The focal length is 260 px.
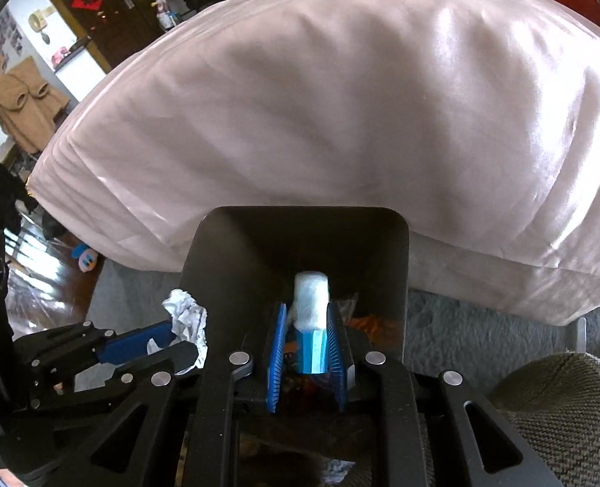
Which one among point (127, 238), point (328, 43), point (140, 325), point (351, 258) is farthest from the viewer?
point (140, 325)

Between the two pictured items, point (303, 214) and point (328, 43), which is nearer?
point (328, 43)

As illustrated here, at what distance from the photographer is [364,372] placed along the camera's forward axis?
73 millimetres

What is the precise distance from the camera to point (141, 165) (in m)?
0.18

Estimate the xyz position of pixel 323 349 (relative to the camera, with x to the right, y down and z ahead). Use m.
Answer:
(0.011, 0.048, 0.108)

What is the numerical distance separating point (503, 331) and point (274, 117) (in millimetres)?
427

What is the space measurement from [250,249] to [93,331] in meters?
0.20

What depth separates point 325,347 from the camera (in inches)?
4.27

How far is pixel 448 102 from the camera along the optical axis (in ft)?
0.27

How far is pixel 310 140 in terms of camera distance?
133mm

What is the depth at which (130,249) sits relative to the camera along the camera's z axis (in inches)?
13.50

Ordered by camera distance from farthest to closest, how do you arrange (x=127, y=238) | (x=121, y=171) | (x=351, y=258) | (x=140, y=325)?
(x=140, y=325)
(x=127, y=238)
(x=351, y=258)
(x=121, y=171)

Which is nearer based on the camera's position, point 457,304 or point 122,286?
point 457,304

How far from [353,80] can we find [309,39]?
0.084 ft

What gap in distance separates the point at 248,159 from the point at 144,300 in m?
0.53

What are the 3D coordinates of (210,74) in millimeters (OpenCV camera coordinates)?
(-43, -82, 99)

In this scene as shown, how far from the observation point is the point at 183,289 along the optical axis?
0.21 meters

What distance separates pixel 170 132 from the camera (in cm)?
14.0

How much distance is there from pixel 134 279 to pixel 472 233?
69.1cm

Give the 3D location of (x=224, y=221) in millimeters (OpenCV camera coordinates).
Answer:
(-75, -22, 247)

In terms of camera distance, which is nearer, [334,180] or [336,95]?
[336,95]

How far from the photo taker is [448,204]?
139 millimetres

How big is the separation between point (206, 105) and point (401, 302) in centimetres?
17.1
